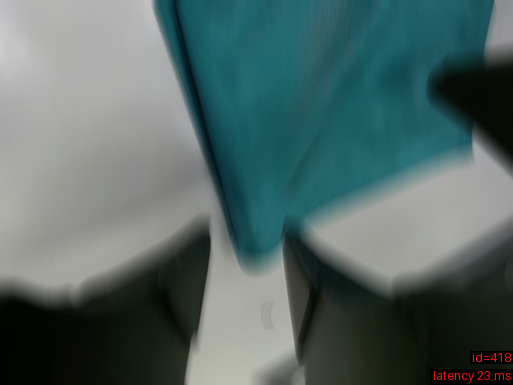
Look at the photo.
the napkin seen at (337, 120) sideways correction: right by 57mm
